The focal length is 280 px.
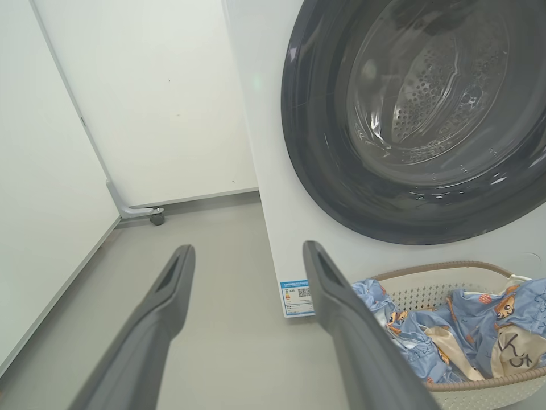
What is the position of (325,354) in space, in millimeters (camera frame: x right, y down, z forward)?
(110, 317, 590)

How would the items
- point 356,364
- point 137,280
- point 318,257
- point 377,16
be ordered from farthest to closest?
point 137,280, point 377,16, point 318,257, point 356,364

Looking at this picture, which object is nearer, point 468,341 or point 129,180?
point 468,341

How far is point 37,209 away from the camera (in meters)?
0.745

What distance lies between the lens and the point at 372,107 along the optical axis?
46.9 centimetres

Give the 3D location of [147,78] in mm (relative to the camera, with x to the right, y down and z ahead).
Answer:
(-456, -459, 979)

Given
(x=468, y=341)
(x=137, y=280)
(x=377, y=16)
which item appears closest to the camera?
(x=377, y=16)

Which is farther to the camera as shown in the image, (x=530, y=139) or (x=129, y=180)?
(x=129, y=180)

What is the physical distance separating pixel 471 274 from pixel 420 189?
22.2 centimetres

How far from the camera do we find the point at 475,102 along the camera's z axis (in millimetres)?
479

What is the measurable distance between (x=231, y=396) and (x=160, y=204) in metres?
0.909

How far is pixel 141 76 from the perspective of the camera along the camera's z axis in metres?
0.975

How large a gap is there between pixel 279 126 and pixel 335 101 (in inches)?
3.43

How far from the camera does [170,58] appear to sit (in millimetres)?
955

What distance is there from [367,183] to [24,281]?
2.852ft

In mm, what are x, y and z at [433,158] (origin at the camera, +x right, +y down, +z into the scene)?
(276, -80, 514)

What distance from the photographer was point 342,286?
0.087 metres

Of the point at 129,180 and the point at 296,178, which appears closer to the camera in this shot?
the point at 296,178

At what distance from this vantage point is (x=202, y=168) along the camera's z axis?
115.6 cm

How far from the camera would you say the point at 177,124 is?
106.4cm

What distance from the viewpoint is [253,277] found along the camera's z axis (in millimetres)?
834

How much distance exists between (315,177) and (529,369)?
453mm

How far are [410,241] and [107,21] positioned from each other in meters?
1.115
